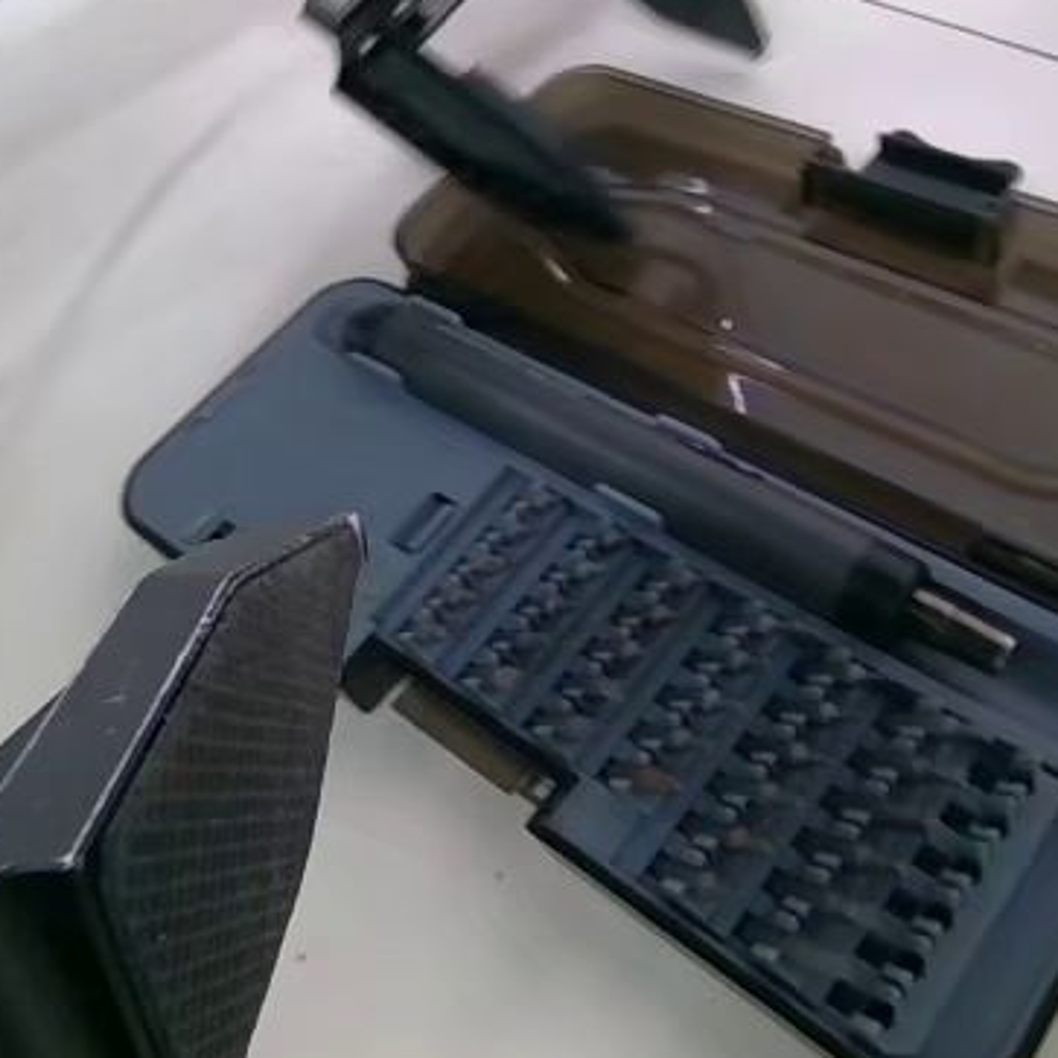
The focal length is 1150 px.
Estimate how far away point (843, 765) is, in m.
0.191
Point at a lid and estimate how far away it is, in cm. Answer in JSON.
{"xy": [995, 368], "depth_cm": 24.2}
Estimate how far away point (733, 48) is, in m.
0.320
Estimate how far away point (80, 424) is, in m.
0.300
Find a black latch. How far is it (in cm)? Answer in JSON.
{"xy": [931, 193], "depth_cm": 25.5}
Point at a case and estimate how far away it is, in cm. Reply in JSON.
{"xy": [663, 479], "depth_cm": 21.8}
